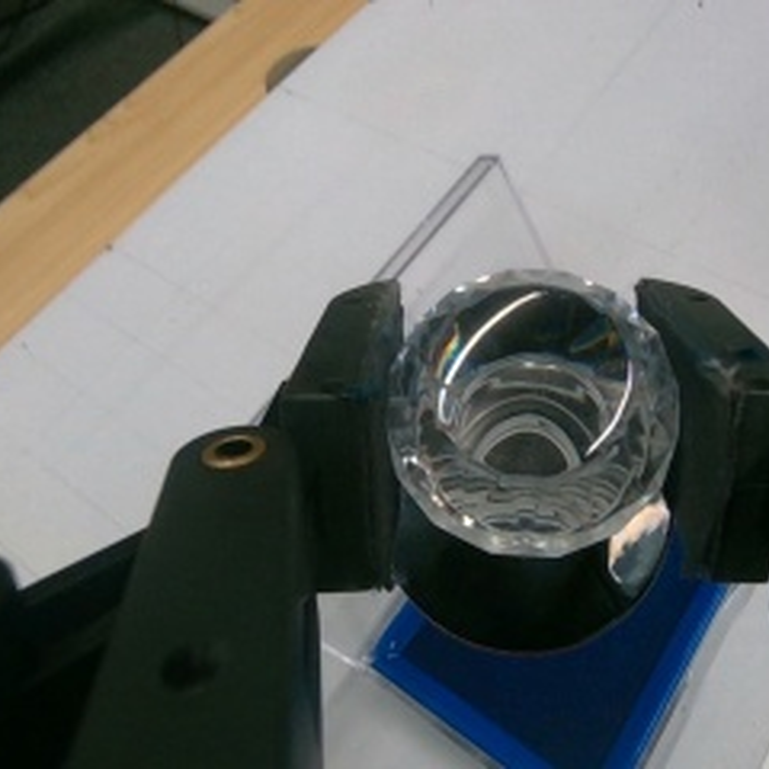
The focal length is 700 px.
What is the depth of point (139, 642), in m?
0.053
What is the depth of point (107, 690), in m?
0.049
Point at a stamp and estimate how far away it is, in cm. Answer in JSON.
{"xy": [533, 411], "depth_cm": 9.7}
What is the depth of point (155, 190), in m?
0.356
